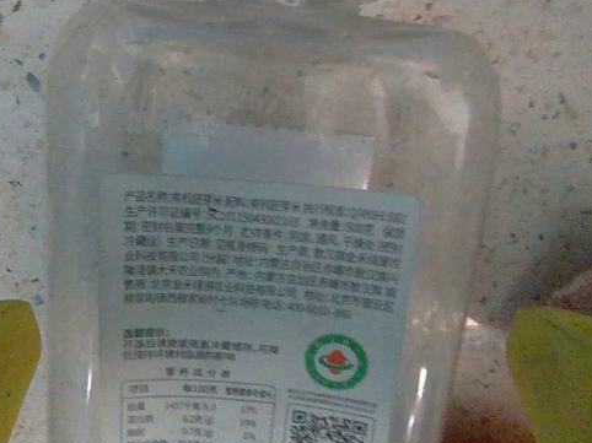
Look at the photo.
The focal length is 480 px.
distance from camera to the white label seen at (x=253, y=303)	9.3 cm
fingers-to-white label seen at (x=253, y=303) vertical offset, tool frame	Up: 0.4 cm
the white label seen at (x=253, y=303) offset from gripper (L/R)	Left: 0.4 cm
